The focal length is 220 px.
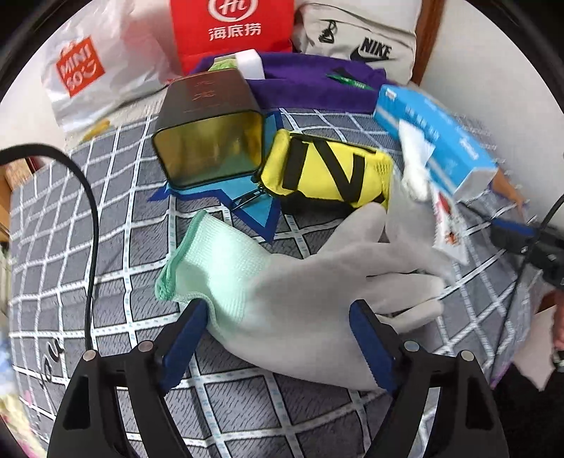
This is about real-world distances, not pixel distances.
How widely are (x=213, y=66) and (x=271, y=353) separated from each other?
39.0 centimetres

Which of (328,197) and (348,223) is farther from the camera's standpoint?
(328,197)

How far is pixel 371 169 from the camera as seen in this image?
148 millimetres

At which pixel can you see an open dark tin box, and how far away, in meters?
(212, 141), 0.134 meters

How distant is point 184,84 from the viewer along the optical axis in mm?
148

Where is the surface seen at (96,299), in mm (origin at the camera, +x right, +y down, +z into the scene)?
(-132, 39, 112)

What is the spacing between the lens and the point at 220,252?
0.398ft

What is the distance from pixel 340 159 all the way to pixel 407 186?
0.214 ft

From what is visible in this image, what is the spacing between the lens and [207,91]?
0.134m

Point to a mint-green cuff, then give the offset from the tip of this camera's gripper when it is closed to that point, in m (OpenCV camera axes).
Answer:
(226, 264), offset (-0.028, -0.024, -0.013)

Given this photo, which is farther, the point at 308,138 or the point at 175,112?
the point at 308,138

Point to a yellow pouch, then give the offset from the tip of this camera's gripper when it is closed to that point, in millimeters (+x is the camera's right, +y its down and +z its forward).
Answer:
(328,173), offset (37, -88, 22)

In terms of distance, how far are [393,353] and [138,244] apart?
0.537ft

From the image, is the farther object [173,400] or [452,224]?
[452,224]

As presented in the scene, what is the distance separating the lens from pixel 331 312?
110mm

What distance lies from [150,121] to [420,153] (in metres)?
0.297

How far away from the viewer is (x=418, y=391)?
0.045 metres

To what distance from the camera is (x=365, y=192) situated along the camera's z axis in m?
0.142

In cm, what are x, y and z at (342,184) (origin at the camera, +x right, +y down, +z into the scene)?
(4.6, -4.4, 14.8)

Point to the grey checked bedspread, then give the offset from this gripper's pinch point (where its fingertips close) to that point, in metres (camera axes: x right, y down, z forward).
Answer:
(106, 247), offset (-0.137, -0.033, 0.002)

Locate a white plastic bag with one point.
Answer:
(88, 70)

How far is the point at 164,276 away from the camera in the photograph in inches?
4.49
